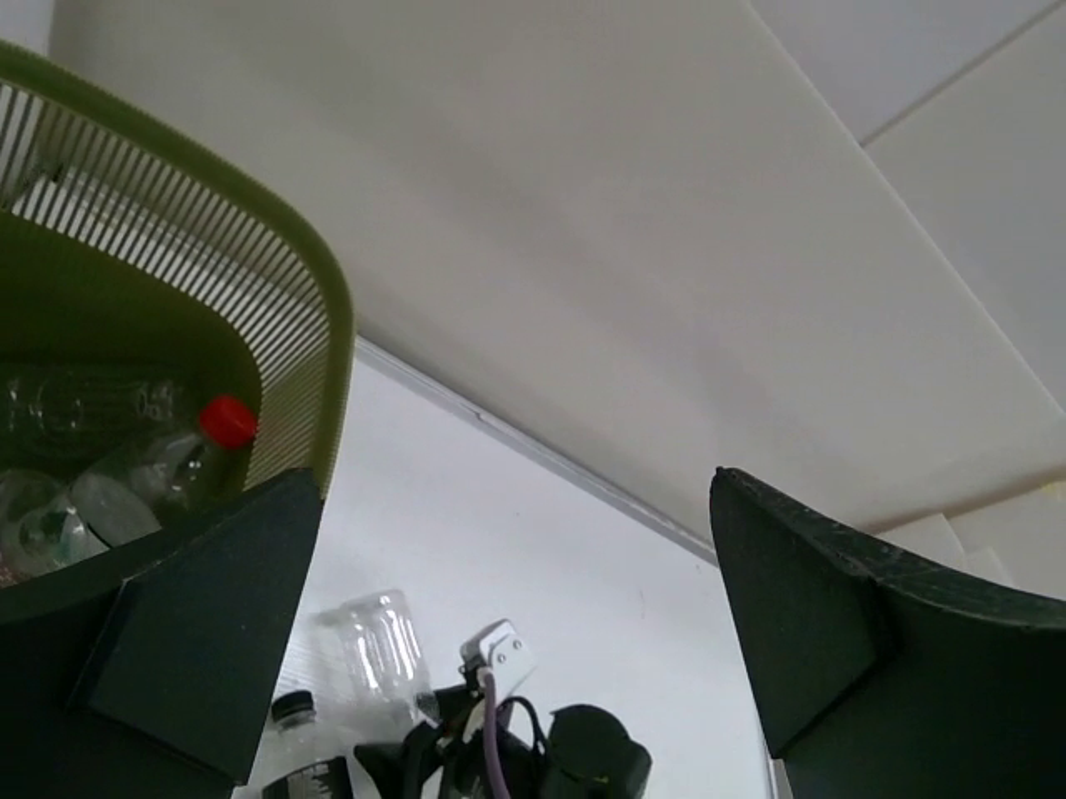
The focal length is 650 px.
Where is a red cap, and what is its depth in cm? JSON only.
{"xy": [227, 420], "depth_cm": 39.2}
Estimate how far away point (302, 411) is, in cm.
36.1
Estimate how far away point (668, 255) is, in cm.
69.7
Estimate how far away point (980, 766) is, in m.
0.06
